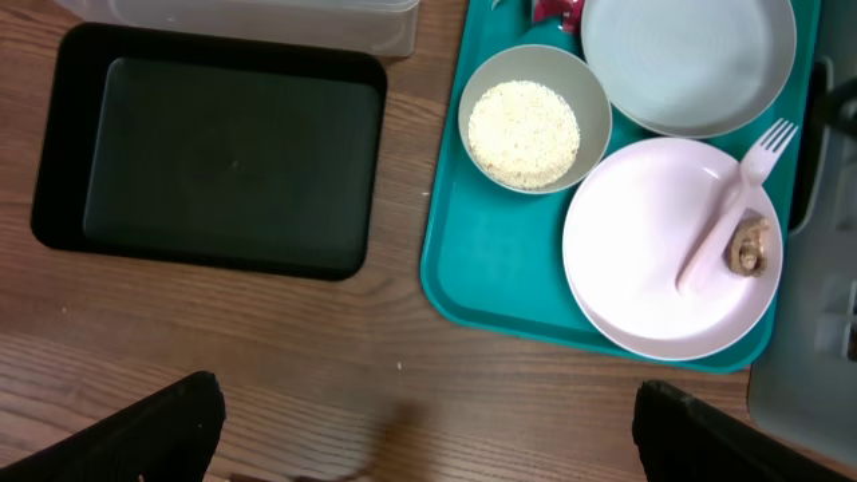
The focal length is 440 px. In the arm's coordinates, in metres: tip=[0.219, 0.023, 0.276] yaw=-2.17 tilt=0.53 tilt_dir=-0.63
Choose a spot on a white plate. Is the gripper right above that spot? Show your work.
White plate: pixel (647, 202)
Spot straight below the gripper: (421, 304)
Offset right in the picture ≈ 0.196 m
Offset up in the picture ≈ 0.090 m
Picture right, in the arm's axes = (cos(yaw), sin(yaw)) = (cos(-2.17), sin(-2.17)) = (-0.564, -0.826)
Picture up, in the arm's axes = (-sin(yaw), cos(yaw)) = (0.826, -0.564)
Move = offset right · picture right + offset up · picture up = 0.196 · (-0.564, -0.826) + 0.090 · (0.826, -0.564) = (-0.036, -0.213) m
Target = tip + move = (0.219, 0.023) + (-0.036, -0.213) = (0.183, -0.190) m
Length of the move = √((-0.036)² + (-0.213)²) = 0.216 m
Lined up (within 0.02 m)? 0.216 ≥ 0.02, so no
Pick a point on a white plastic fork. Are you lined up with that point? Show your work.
White plastic fork: pixel (763, 154)
Spot straight below the gripper: (421, 304)
Offset right in the picture ≈ 0.280 m
Offset up in the picture ≈ 0.127 m
Picture right, in the arm's axes = (cos(yaw), sin(yaw)) = (cos(-2.17), sin(-2.17)) = (-0.564, -0.826)
Picture up, in the arm's axes = (-sin(yaw), cos(yaw)) = (0.826, -0.564)
Move = offset right · picture right + offset up · picture up = 0.280 · (-0.564, -0.826) + 0.127 · (0.826, -0.564) = (-0.053, -0.303) m
Target = tip + move = (0.219, 0.023) + (-0.053, -0.303) = (0.166, -0.280) m
Length of the move = √((-0.053)² + (-0.303)²) = 0.308 m
Lined up (within 0.02 m)? 0.308 ≥ 0.02, so no
